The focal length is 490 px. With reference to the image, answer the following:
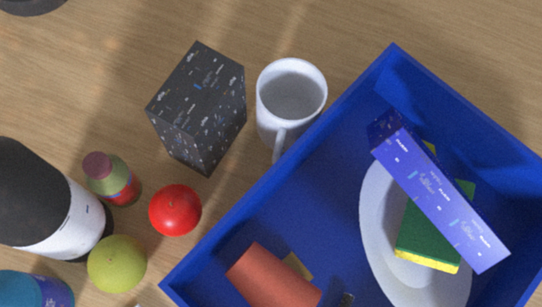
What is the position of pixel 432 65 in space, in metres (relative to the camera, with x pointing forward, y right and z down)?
(0.732, 0.247, -0.134)

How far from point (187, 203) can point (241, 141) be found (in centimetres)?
13.1

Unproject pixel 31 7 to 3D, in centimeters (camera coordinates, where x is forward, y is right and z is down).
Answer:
(71.7, -35.0, -21.3)

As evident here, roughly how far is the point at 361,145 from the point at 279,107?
12.9cm

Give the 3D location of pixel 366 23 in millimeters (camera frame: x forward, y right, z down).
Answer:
(753, 150, -204)

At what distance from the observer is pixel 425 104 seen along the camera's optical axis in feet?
2.106

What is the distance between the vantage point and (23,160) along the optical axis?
1.370ft

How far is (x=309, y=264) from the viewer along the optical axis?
2.076ft

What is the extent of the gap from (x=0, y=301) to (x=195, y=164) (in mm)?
256

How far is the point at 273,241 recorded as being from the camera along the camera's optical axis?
0.641 m

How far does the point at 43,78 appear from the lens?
27.91 inches

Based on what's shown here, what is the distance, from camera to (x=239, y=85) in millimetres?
566

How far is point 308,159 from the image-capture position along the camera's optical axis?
67.7 cm

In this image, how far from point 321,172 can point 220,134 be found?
158 millimetres

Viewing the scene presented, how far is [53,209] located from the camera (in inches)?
18.10

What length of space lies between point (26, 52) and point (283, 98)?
15.16 inches

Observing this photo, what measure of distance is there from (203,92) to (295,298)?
0.810 feet

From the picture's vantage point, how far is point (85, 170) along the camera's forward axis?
21.39 inches
